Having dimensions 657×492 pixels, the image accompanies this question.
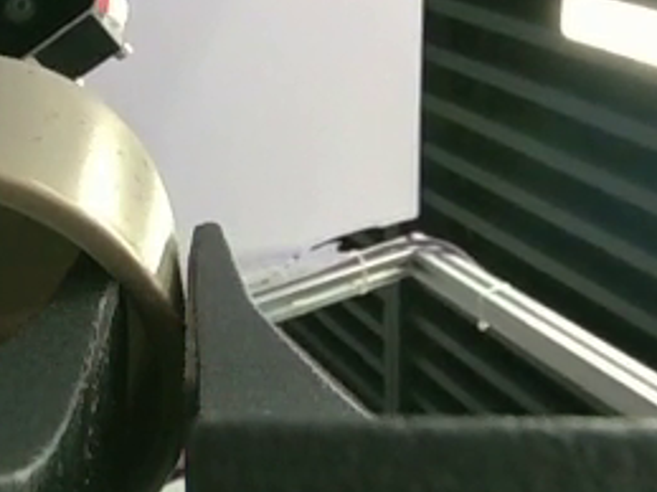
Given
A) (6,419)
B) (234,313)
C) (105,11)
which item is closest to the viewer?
(6,419)

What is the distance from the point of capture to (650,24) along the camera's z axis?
2.414 m

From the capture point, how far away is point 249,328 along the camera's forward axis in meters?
0.101

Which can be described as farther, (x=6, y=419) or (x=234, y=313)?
(x=234, y=313)

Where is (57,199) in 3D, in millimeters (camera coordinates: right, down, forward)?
(-30, -5, 109)

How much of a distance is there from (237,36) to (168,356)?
808mm

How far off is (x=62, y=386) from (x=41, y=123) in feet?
0.152

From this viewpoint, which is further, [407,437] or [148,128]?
[148,128]

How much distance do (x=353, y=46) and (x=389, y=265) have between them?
231 millimetres

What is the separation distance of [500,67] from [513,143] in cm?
21.1

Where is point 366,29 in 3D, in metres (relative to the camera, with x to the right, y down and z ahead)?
(0.036, -0.206, 0.935)

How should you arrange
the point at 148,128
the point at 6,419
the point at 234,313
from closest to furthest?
the point at 6,419
the point at 234,313
the point at 148,128

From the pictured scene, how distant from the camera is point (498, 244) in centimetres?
291.4

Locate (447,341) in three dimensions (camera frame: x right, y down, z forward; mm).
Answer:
(374, 296, 3327)

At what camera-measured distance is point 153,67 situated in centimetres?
84.6

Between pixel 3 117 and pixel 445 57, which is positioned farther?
pixel 445 57

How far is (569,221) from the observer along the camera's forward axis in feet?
8.994

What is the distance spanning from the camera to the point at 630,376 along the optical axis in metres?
0.884

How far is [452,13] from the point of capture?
2801mm

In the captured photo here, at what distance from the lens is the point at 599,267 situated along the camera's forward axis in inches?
107.67

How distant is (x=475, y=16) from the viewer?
107.71 inches

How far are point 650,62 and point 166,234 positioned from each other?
2.483 metres
